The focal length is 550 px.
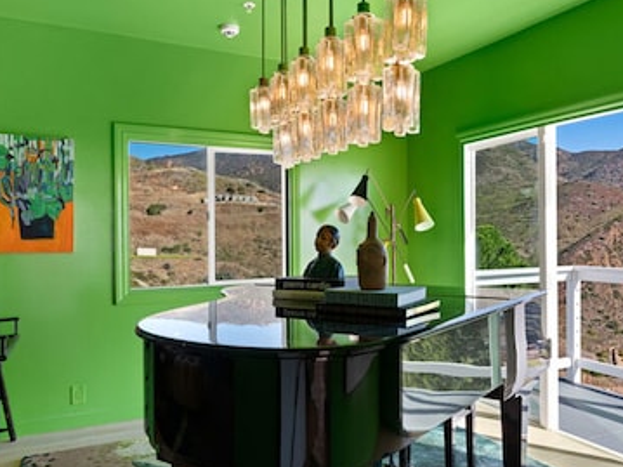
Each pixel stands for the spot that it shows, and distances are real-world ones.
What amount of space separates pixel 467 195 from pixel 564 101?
1127mm

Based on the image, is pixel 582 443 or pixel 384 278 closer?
pixel 384 278

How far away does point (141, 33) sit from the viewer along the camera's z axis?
12.8 feet

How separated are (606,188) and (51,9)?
11.9ft

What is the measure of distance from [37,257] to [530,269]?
3316 millimetres

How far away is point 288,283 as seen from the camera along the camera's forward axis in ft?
8.00

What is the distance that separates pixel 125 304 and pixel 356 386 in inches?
111

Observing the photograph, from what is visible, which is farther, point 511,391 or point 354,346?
point 511,391

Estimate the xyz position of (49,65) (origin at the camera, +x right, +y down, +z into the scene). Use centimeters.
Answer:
(-170, -110, 375)

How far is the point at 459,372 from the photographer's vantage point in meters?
1.84

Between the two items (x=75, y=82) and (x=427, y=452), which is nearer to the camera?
(x=427, y=452)

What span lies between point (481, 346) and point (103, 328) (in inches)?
110

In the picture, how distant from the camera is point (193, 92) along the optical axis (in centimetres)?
416

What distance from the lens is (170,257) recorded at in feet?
13.5

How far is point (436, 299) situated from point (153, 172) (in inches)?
101

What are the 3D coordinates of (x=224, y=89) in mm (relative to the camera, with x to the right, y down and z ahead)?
(-648, -1096, 4264)

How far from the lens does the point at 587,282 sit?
11.6 ft

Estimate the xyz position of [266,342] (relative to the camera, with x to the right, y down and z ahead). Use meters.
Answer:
(-0.12, 0.31, 1.53)

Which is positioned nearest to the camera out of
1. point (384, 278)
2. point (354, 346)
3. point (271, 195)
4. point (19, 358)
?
point (354, 346)

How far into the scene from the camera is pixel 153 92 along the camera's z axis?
4.04 m

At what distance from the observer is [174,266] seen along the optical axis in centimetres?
412

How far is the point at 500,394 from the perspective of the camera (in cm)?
222

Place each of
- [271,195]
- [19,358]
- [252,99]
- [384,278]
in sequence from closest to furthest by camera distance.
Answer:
[384,278] < [252,99] < [19,358] < [271,195]
